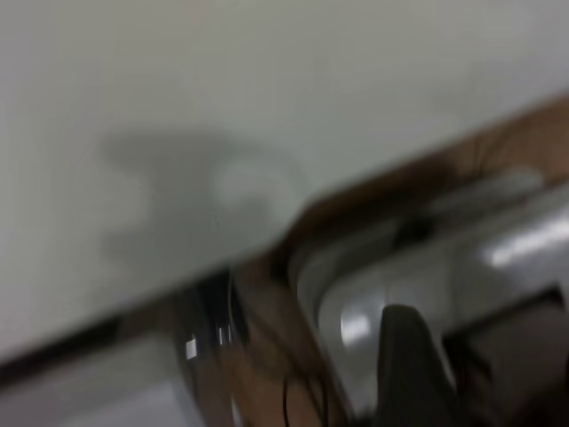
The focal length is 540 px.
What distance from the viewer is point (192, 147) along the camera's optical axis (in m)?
0.43

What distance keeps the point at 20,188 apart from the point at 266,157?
0.18 metres

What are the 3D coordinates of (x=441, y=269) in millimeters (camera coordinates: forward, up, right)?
(798, -73, 220)

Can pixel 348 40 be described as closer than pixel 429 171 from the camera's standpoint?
Yes

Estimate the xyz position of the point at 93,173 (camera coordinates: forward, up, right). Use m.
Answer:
(0.416, 0.036, -0.149)

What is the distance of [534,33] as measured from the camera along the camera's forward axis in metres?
0.47

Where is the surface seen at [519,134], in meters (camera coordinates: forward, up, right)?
(1.319, 0.205, 0.549)

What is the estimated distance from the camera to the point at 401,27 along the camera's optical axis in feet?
1.46

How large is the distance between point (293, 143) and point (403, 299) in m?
0.43

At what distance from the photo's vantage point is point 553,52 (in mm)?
474

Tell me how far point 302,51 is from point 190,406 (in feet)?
1.96

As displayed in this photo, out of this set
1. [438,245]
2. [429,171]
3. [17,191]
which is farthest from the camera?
[429,171]

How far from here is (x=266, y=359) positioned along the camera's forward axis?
4.428 feet

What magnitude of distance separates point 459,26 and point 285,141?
17.4cm

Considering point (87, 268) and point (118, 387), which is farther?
point (118, 387)

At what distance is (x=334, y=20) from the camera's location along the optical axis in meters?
0.44

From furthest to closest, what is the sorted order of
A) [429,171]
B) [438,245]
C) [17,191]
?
[429,171] → [438,245] → [17,191]

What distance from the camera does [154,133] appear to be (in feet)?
1.38

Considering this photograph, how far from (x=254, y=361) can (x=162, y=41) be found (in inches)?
41.44

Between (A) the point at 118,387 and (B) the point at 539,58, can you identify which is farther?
(A) the point at 118,387

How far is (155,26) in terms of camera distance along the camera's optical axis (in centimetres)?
41.2

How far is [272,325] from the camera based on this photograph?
52.52 inches

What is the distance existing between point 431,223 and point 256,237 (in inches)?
22.66
